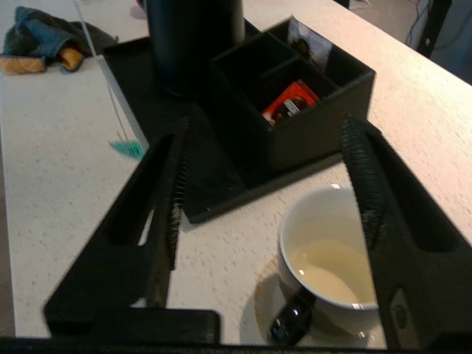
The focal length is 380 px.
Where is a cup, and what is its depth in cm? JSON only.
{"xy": [330, 260], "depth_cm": 30.8}
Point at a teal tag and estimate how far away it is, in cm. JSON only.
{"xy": [126, 149], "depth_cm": 45.3}
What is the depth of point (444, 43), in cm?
160.9
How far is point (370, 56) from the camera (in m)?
0.577
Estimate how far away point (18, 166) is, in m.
0.439
